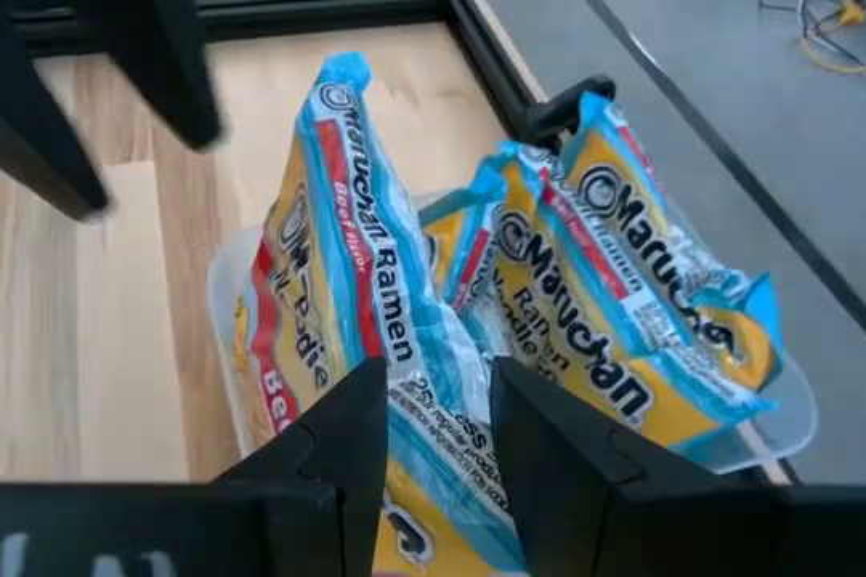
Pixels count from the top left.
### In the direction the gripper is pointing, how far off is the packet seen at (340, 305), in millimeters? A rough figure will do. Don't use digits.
Twenty millimetres.

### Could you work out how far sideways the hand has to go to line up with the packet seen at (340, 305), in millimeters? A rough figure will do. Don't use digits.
Left: twenty-two millimetres.

